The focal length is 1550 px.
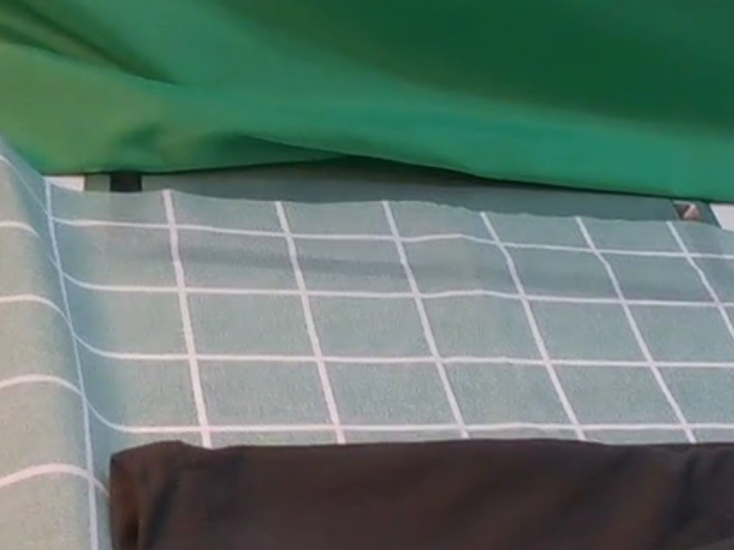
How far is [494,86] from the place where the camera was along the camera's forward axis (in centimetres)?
76.5

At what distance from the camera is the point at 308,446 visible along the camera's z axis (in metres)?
0.575

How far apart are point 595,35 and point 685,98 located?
0.064m

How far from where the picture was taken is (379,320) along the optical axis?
0.646m

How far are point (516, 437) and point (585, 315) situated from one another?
0.096 metres

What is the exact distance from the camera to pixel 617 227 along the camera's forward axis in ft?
2.444

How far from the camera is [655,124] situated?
0.789 m

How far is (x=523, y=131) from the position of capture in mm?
764

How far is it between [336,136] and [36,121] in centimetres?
12.9

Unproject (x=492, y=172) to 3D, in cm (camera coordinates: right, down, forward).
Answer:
(6.0, -4.9, 74.8)

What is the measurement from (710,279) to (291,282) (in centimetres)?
20.5

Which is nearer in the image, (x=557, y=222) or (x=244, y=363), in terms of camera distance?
(x=244, y=363)

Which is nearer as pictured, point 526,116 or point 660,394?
point 660,394

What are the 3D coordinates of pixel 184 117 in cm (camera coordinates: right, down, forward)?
(-8.0, -7.0, 70.2)

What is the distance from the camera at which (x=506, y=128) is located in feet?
2.493

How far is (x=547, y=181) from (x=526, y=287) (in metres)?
0.092

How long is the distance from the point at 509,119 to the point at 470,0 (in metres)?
0.064

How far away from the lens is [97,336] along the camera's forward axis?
1.983ft

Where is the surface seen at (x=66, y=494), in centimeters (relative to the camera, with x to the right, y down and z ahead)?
(-9.4, 6.9, 51.7)

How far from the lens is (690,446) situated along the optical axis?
61.0 cm

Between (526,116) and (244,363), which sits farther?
(526,116)
